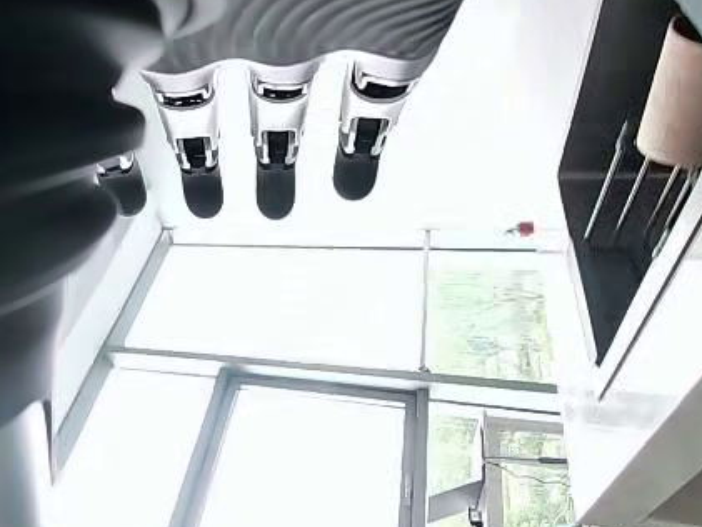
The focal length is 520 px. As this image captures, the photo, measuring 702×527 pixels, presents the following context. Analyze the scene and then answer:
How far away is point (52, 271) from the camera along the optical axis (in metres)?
0.062

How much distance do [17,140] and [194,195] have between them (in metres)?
0.174

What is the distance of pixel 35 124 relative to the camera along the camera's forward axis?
0.054m

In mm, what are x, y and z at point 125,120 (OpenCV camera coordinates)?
(-30, -19, 67)

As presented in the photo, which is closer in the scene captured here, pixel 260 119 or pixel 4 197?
pixel 4 197

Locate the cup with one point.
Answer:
[684,92]

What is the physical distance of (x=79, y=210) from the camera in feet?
0.208

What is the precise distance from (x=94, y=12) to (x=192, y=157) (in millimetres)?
135

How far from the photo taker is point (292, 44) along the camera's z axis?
0.323ft

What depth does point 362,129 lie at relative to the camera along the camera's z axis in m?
0.159

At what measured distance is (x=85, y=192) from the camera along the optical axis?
6.5cm

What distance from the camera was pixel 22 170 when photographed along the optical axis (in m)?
0.055

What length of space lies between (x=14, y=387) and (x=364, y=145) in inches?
4.92

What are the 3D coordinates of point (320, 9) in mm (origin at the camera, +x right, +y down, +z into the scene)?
(-5, -44, 92)

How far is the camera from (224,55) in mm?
99

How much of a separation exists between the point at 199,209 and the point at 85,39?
0.585 feet
